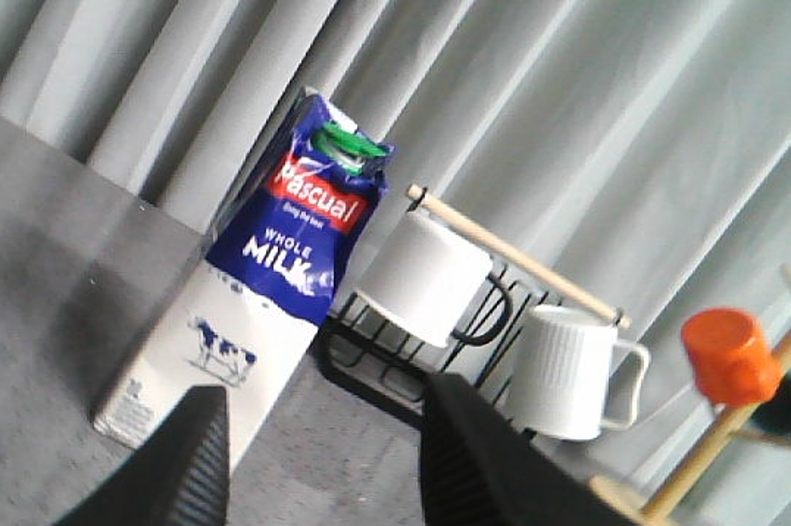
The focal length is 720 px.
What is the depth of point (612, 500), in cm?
72.8
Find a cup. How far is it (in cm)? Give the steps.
Pixel: (559, 388)
Edge pixels: (563, 439), (592, 316)
Apparent span = sqrt((592 - 563)^2 + (439 - 316)^2) = 126 px
Real span ≈ 10.7 cm
Distance from the camera = focal length * real span / apparent span = 720 * 10.7 / 126 = 61.1 cm
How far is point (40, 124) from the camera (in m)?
0.726
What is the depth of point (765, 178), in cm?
78.6
